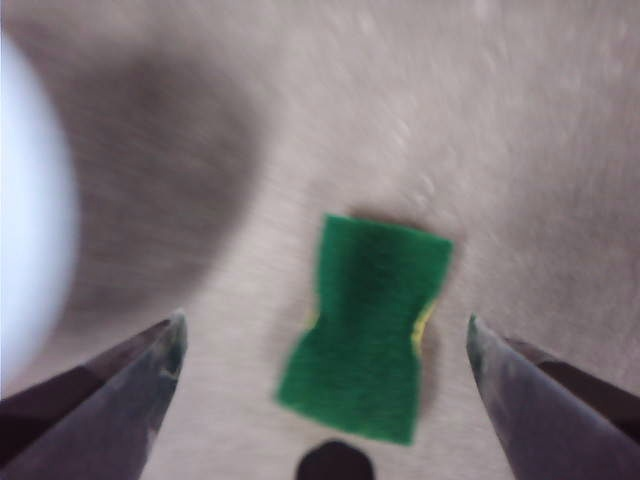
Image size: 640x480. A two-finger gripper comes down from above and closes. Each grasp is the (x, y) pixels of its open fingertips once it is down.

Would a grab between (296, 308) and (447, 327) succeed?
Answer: Yes

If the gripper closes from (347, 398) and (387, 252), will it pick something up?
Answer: No

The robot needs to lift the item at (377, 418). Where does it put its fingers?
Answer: [[297, 307], [440, 344]]

